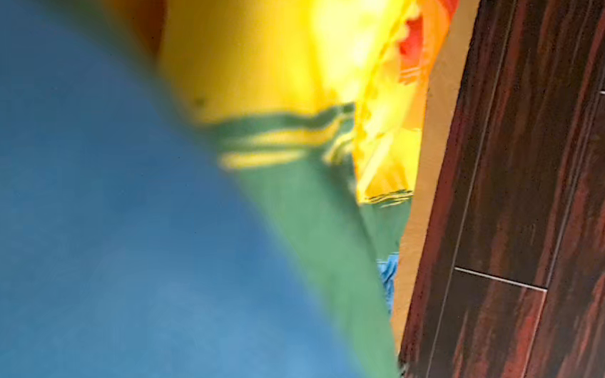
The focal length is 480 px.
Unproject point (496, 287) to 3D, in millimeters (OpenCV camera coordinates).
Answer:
(248, 125, 659)

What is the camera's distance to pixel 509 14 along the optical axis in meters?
0.681

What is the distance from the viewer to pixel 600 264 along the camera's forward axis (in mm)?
616

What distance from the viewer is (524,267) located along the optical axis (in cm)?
64.7

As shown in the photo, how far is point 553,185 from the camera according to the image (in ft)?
2.109

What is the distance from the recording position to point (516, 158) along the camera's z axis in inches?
26.06

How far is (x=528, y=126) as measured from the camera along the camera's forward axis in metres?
0.661

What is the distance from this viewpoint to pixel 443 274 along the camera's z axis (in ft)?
2.253

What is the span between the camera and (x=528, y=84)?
66.5cm

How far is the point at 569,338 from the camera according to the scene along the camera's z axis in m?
0.621
